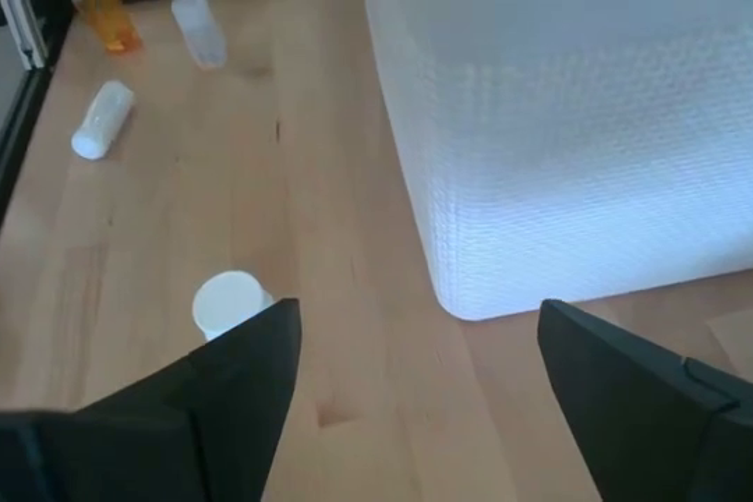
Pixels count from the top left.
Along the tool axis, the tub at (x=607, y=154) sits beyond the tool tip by 0.057m.
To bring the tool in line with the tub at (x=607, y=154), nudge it right.
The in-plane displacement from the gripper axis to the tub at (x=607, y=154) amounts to 0.065m right and 0.034m up.
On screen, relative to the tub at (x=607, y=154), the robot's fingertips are lower.
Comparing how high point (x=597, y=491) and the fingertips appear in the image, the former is lower.
